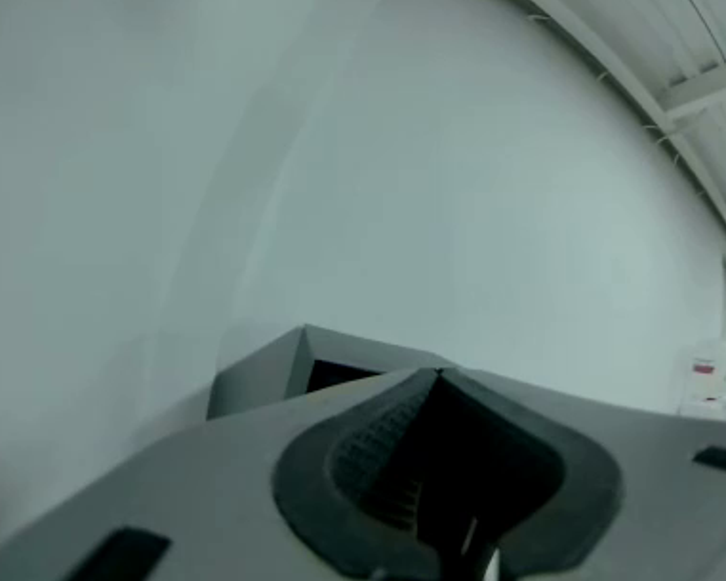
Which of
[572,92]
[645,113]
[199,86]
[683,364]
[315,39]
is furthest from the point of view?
[683,364]

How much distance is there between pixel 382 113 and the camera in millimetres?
774

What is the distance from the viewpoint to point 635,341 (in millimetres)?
1133

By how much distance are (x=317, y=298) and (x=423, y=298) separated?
0.30 metres

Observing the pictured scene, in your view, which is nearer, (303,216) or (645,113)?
(303,216)

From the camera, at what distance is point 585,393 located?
1041mm

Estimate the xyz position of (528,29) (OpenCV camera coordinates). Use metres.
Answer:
(0.785, -1.297, 0.892)

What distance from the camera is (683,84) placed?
2.591 ft

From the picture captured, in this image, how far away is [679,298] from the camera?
1.28 meters

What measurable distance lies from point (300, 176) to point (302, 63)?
339 millimetres

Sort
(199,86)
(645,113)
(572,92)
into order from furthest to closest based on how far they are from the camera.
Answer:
(645,113)
(572,92)
(199,86)

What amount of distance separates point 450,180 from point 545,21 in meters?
1.26

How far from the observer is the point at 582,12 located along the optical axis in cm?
77.9

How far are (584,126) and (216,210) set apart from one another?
1.59 m

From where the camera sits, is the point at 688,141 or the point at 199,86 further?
the point at 688,141

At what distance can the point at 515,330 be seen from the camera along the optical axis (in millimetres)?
925

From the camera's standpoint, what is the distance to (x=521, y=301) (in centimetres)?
92.4

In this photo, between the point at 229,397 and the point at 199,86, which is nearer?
the point at 199,86

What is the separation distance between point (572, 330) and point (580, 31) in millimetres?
1557

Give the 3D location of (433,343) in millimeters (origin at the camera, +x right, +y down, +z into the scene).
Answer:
(205, 165, 856)

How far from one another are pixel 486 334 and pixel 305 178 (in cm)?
73.6

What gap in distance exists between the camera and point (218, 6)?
0.35m

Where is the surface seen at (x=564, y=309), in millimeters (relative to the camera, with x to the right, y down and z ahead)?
(790, 112, 982)
